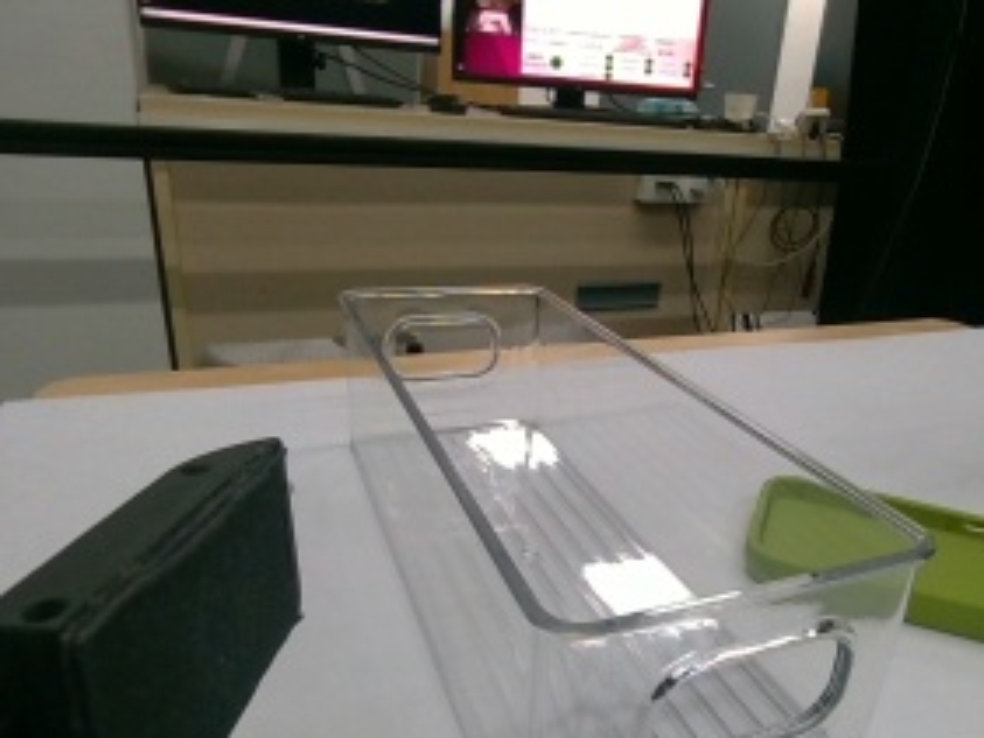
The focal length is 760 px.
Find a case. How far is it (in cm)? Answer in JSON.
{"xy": [660, 680], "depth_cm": 15.3}
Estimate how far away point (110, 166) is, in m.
1.213
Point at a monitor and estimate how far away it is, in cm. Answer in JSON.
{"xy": [572, 47], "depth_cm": 182.3}
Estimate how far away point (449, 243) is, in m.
1.540
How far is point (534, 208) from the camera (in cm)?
158.0
